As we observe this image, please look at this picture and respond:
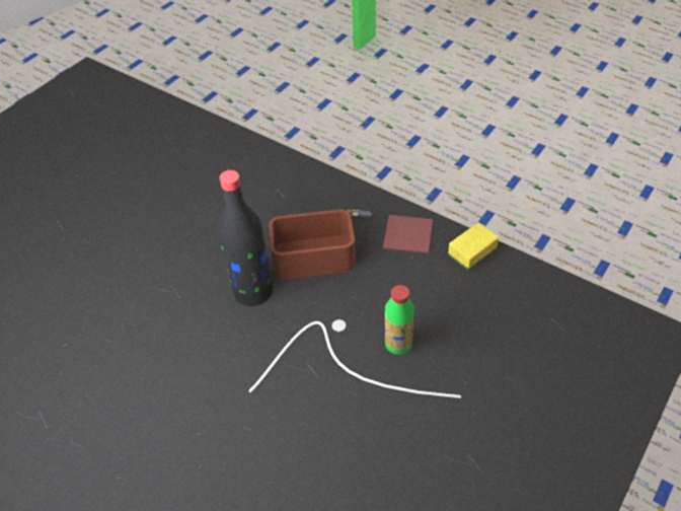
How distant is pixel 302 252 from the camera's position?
1.420 m

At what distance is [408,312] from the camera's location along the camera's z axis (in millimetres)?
1268

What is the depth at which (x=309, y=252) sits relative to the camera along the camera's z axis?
1.423m

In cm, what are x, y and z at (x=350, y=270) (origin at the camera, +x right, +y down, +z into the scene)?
(1.9, 2.9, 147.8)

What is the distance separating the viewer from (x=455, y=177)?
282.8 cm

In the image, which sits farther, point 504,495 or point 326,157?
point 326,157

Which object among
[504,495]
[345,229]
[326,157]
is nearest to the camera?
[504,495]

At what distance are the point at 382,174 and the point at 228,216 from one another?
1.636m

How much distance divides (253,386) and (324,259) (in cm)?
28.4

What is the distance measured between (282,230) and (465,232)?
36.7 centimetres

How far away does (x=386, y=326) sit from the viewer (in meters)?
1.309

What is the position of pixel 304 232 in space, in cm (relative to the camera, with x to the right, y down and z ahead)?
(-7.3, -4.6, 151.9)

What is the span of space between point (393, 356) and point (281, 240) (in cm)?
35.4

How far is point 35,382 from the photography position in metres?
1.343

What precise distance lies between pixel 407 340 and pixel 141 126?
88.7 centimetres

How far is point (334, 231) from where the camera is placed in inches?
60.16

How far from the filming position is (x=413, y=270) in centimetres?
147.4

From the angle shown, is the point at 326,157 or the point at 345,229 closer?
the point at 345,229

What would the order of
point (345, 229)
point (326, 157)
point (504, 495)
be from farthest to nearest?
point (326, 157) > point (345, 229) > point (504, 495)

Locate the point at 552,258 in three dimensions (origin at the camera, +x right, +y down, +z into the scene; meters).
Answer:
(0.732, 0.009, 2.549)

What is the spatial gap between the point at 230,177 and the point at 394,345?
410 mm

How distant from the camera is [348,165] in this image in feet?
9.502
